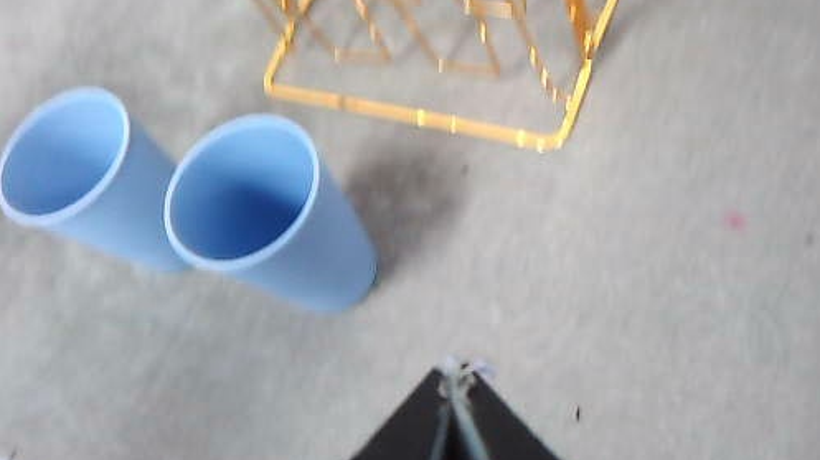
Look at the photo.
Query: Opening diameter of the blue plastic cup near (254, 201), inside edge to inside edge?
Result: Roughly 0.077 m.
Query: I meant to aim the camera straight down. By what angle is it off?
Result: Roughly 32°.
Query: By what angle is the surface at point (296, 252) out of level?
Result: Roughly 86°.
